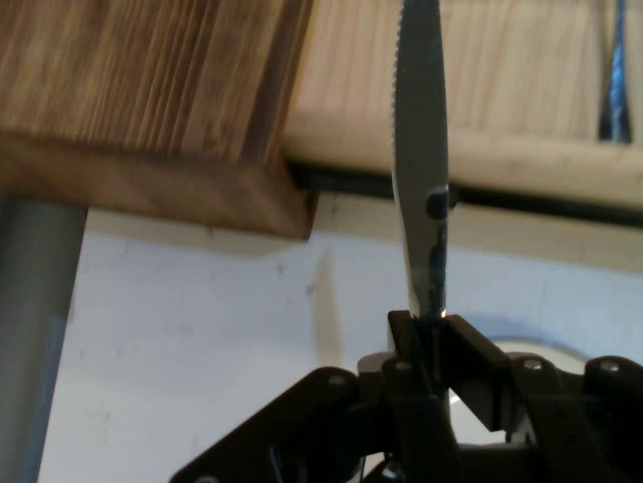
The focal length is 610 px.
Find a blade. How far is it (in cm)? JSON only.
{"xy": [420, 173], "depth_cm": 15.0}
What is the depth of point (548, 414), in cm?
10.8
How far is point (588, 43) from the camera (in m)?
0.426
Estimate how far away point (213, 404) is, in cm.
41.9
